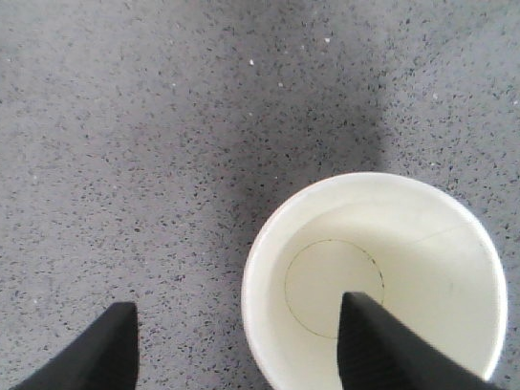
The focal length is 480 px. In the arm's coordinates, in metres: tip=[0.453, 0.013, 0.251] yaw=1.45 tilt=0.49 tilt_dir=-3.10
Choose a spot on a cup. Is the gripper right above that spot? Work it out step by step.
Cup: pixel (385, 236)
Where the gripper would land: (246, 306)
Error right in the picture ≈ 0.064 m
Error up in the picture ≈ 0.029 m
Picture right, in the arm's axes = (cos(yaw), sin(yaw)) = (cos(1.45), sin(1.45)) = (0.121, 0.993)
Picture up, in the arm's axes = (-sin(yaw), cos(yaw)) = (-0.993, 0.121)
Move = error right × picture right + error up × picture up = 0.064 × (0.121, 0.993) + 0.029 × (-0.993, 0.121) = (-0.021, 0.067) m
Target = tip + move = (0.453, 0.013) + (-0.021, 0.067) = (0.432, 0.080) m
Length of the move = √((-0.021)² + 0.067²) = 0.070 m
Lined up (within 0.02 m)? 0.070 ≥ 0.02, so no
